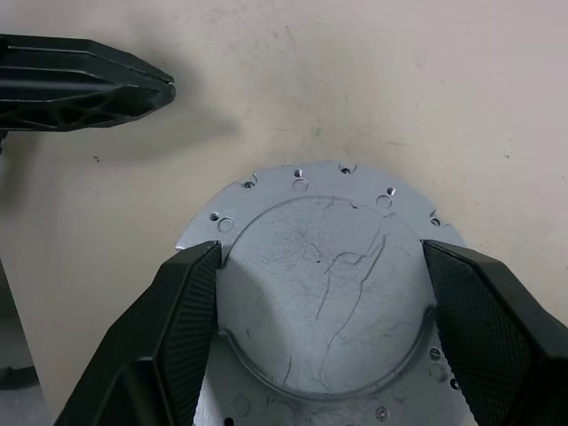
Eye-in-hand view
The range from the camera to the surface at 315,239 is 0.094m.
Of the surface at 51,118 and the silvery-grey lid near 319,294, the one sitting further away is the surface at 51,118.
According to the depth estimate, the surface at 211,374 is 0.082m from the camera.
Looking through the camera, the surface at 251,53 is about 0.180m away.
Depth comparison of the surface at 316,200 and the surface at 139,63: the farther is the surface at 139,63.
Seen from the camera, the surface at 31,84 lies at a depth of 0.115m.
